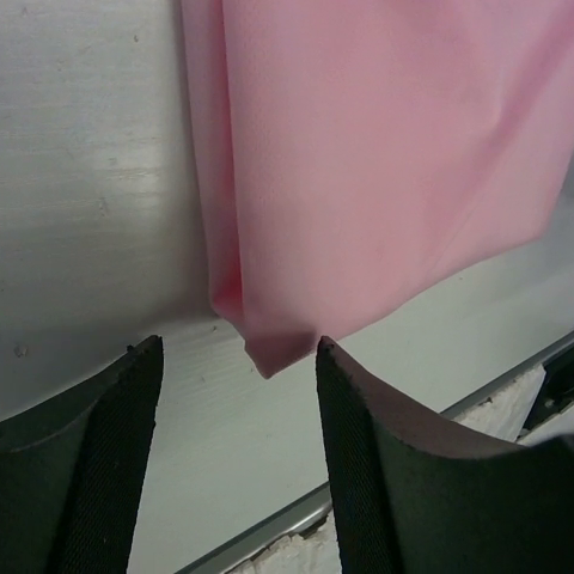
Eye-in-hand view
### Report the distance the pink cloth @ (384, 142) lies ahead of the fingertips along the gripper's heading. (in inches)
Around 2.2 inches.

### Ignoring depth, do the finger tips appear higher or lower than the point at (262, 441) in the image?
Higher.

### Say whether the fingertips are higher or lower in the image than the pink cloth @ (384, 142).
Lower.

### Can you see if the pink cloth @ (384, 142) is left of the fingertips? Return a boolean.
False

